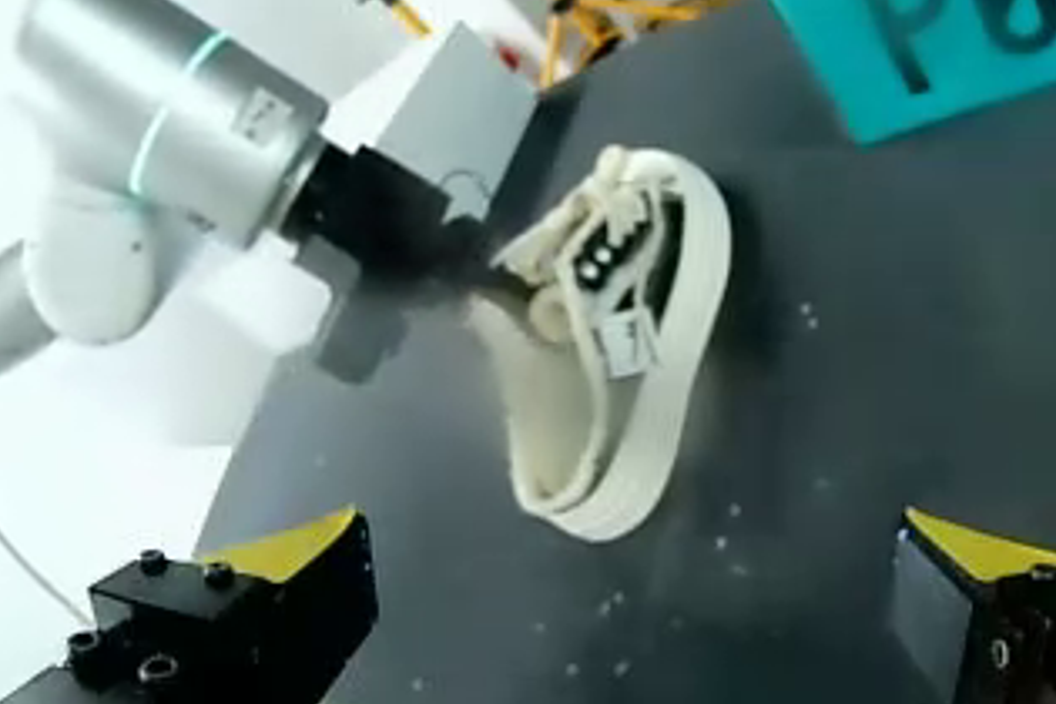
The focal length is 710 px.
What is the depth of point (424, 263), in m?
0.360
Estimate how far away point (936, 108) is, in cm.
39.6
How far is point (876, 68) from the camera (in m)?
0.386
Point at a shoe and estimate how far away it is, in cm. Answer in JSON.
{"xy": [621, 269], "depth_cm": 38.9}
